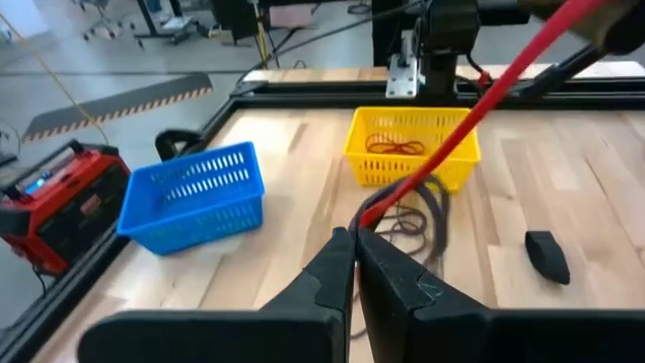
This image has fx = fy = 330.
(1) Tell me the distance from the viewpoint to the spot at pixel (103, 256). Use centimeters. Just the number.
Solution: 36.2
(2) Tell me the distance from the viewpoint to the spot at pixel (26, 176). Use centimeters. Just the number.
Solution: 127.5
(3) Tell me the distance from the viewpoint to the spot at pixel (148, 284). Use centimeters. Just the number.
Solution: 34.3
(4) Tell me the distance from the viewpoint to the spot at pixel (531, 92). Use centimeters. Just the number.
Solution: 49.8
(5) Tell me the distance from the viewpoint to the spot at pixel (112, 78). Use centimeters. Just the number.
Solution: 330.6
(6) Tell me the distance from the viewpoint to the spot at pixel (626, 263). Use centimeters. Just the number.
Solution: 29.8
